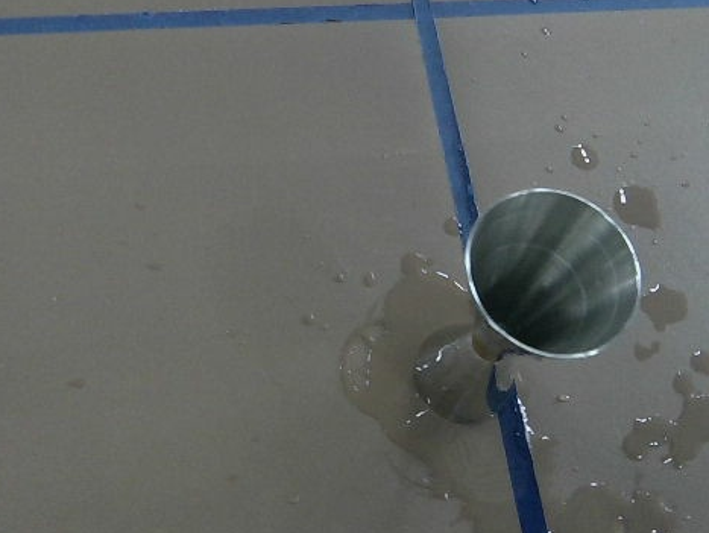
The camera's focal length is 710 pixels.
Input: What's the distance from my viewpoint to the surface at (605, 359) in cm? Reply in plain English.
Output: Relative to the camera, the surface at (605, 359) sits at a depth of 29.7 cm.
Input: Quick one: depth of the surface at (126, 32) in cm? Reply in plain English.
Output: The surface at (126, 32) is at a depth of 33.9 cm.
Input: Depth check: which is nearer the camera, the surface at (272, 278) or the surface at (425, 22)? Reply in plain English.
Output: Of the surface at (272, 278) and the surface at (425, 22), the camera is closer to the surface at (272, 278).
